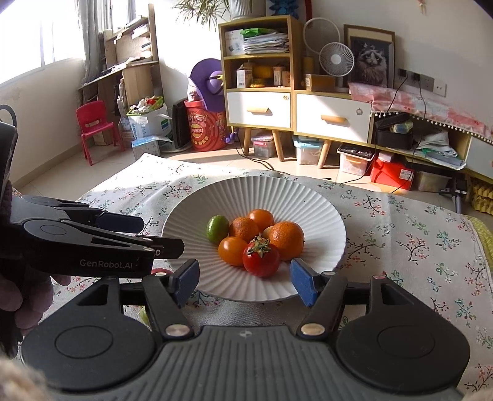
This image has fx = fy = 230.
width of the red tomato at (261, 256):
1.4 inches
depth reading for the red tomato at (261, 256):
7.8 inches
the red bucket at (208, 126) to the red tomato at (261, 256) dist:
50.8 inches
which farther the white ribbed plate or the red bucket at (208, 126):
the red bucket
